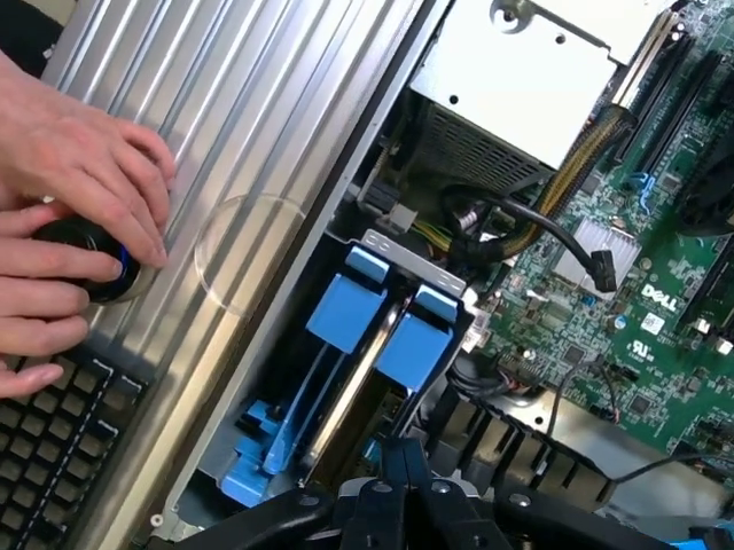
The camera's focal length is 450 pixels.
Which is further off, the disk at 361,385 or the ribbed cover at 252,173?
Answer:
ribbed cover
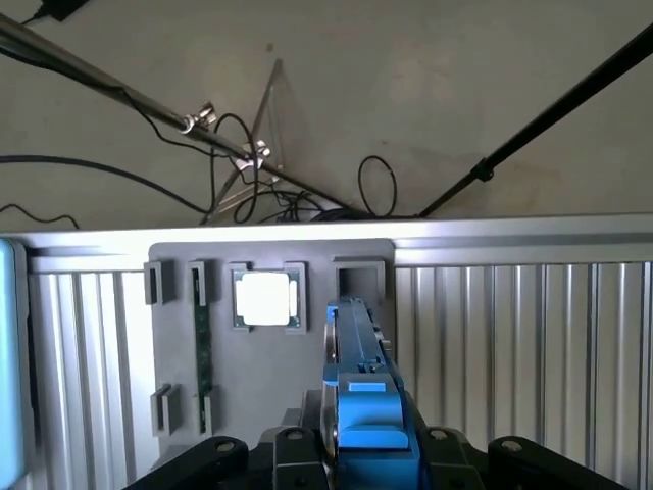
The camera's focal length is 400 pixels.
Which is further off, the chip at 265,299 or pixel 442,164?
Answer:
pixel 442,164
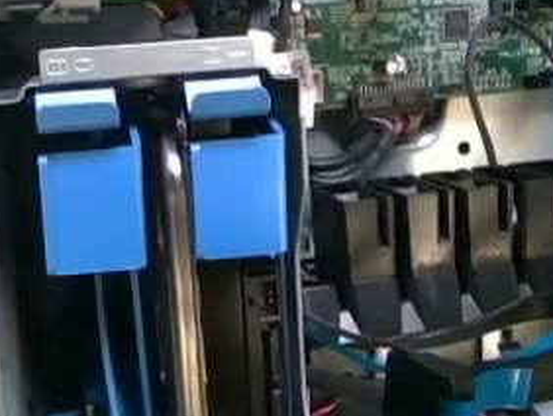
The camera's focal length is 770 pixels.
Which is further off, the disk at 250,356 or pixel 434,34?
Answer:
pixel 434,34
